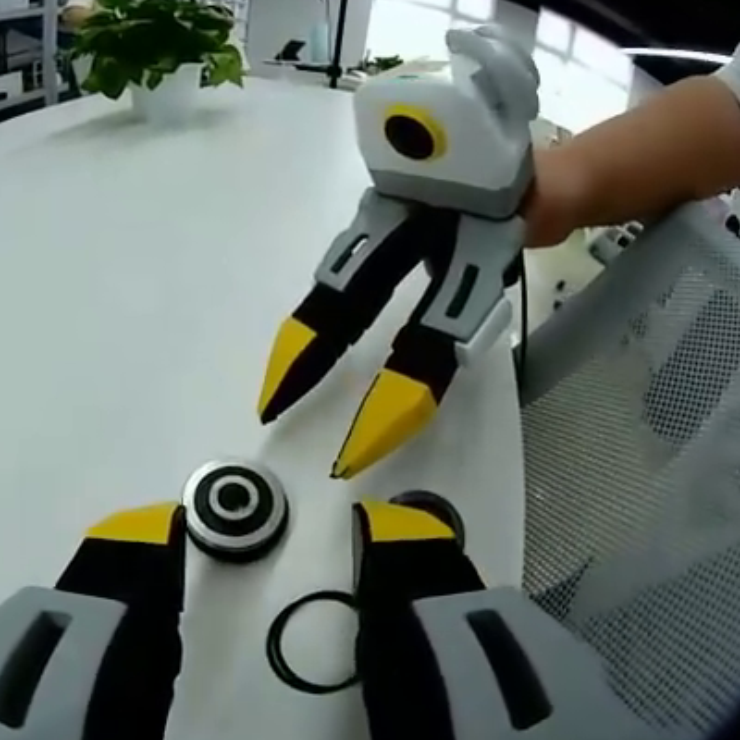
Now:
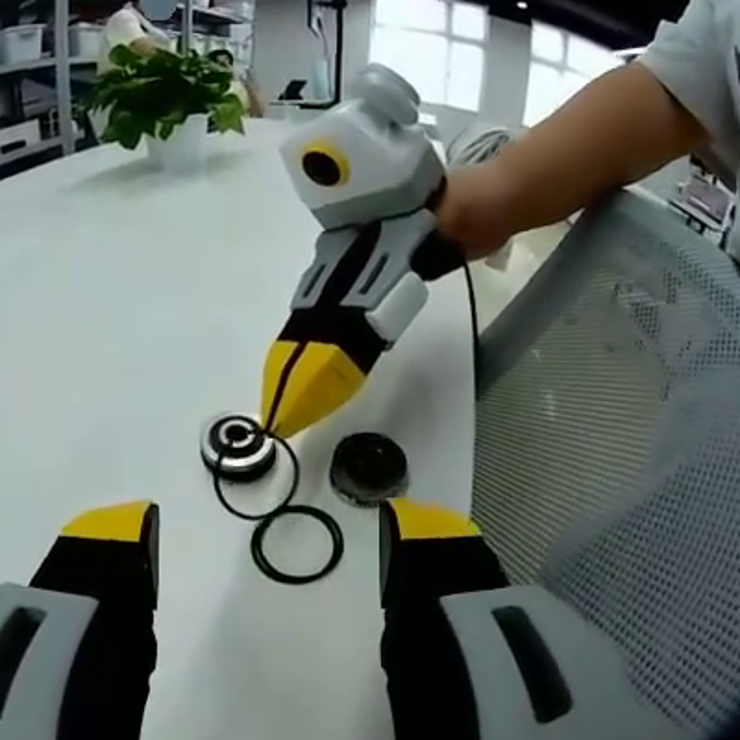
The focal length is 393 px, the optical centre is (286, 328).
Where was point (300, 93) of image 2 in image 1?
[298, 54]
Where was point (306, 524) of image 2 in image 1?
[334, 614]
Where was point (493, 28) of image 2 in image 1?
[499, 10]
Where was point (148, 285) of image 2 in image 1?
[121, 259]
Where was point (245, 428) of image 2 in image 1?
[244, 487]
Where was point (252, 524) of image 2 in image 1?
[264, 617]
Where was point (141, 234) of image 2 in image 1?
[117, 193]
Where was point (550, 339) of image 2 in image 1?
[607, 365]
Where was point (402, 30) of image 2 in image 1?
[405, 3]
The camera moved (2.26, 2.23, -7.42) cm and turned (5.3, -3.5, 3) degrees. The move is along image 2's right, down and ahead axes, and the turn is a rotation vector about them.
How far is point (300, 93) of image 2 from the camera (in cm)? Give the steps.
Match in image 1: (298, 54)
Lens distortion: too large to triangulate
Depth by eye ~ 188.4 cm
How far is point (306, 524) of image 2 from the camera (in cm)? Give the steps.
Match in image 1: (334, 614)
Lens distortion: too large to triangulate
Depth by eye ~ 18.9 cm
